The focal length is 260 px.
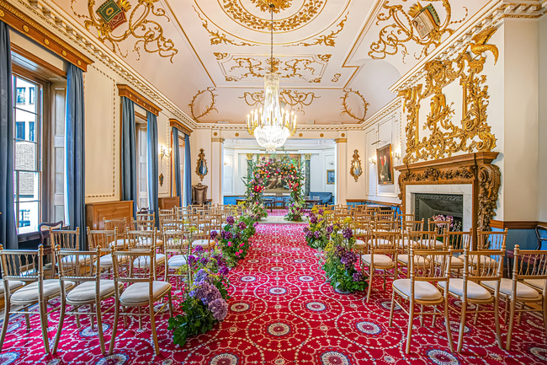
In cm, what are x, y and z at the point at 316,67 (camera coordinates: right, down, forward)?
(155, -409, 912)

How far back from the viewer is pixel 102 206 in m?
5.23

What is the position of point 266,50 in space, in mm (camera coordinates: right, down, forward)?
(-223, -4114, 7953)

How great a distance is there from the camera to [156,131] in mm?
8109

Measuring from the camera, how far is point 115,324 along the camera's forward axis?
2363mm

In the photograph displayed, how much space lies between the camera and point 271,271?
4680 millimetres

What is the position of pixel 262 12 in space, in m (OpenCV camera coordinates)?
(-0.25, -4.04, 6.07)

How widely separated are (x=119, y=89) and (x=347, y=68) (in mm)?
7207

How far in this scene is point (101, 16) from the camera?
5.04m

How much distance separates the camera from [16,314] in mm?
3080

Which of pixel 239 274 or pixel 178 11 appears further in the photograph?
pixel 178 11

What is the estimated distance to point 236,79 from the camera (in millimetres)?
10289

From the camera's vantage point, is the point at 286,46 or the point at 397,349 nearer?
the point at 397,349

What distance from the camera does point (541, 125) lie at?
4230 mm

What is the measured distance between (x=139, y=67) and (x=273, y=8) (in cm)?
386

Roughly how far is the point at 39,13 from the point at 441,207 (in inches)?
336

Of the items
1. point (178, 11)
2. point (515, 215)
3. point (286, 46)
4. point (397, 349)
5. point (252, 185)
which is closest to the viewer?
point (397, 349)

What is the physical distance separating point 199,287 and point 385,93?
9354mm

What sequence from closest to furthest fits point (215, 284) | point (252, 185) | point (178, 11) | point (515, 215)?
point (215, 284), point (515, 215), point (178, 11), point (252, 185)

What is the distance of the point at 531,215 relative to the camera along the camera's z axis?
14.0ft

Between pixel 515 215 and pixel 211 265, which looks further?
pixel 515 215

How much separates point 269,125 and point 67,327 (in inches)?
215

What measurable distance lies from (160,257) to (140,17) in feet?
17.7
